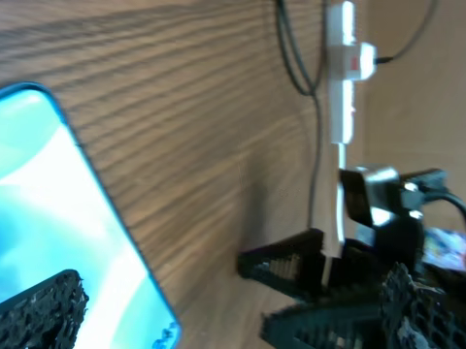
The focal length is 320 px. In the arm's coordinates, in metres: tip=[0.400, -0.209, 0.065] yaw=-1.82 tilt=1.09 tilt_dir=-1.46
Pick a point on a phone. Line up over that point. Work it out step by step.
Phone: pixel (25, 223)
Where the gripper would land: (91, 245)
Error right in the picture ~ -0.024 m
Error up in the picture ~ 0.016 m
Picture right, in the arm's axes = (cos(yaw), sin(yaw)) = (cos(-1.82), sin(-1.82)) = (-0.247, -0.969)
Picture up, in the arm's axes = (-sin(yaw), cos(yaw)) = (0.969, -0.247)
Move = error right * picture right + error up * picture up = -0.024 * (-0.247, -0.969) + 0.016 * (0.969, -0.247) = (0.021, 0.019) m
New position = tip + move = (0.400, -0.209) + (0.021, 0.019) = (0.421, -0.190) m
Distance to move = sqrt(0.021**2 + 0.019**2) = 0.028 m
Lined up before the move (within 0.02 m)? 0.028 >= 0.02, so no
